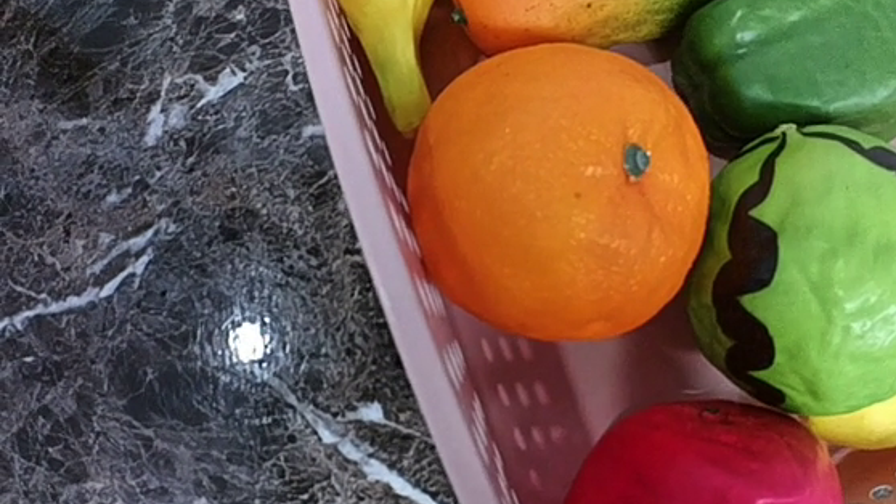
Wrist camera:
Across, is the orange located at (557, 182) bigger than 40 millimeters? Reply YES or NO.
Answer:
YES
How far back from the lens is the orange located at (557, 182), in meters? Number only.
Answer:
0.107
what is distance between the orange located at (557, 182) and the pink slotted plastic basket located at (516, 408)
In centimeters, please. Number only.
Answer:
8.3
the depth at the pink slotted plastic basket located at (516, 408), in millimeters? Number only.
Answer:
164
